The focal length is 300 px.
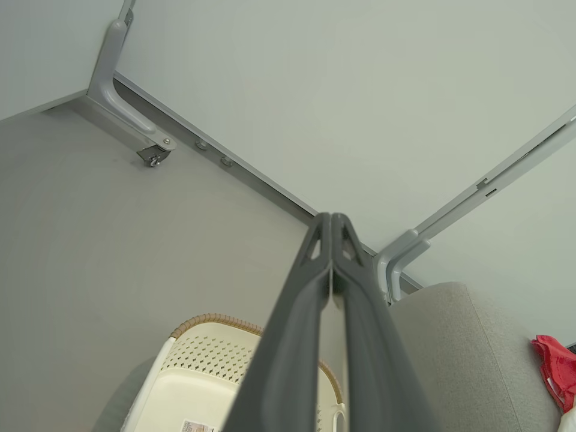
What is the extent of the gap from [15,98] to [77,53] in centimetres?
13.5

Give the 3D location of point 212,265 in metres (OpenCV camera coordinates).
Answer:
(-0.168, 0.112, 0.691)

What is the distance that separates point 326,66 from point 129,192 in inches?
21.02

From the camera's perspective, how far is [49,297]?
1.597 ft

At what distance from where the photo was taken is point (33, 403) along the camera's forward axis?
0.403 meters

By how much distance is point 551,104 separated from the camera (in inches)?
25.28

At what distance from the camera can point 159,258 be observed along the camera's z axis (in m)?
0.631

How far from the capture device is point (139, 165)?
29.31 inches

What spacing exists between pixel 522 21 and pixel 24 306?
105.6 centimetres

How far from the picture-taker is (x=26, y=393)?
0.405 m

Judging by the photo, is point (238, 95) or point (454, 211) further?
point (454, 211)

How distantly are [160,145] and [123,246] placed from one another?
258 millimetres

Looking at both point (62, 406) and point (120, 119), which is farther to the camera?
point (120, 119)

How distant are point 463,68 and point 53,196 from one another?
903mm

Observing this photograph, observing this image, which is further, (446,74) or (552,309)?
(552,309)

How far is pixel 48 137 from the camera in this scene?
2.136 ft

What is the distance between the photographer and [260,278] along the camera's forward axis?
0.747 metres

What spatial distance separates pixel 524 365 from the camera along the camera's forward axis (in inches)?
19.50

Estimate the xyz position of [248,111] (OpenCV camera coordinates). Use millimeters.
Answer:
(-101, -274, 782)

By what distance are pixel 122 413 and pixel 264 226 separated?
0.525 metres

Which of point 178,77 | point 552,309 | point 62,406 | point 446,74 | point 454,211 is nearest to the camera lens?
point 62,406

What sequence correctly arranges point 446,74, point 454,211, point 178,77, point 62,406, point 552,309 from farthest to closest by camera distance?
point 552,309
point 454,211
point 178,77
point 446,74
point 62,406

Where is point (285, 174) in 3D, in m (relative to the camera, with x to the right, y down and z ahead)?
(-0.004, -0.122, 0.877)
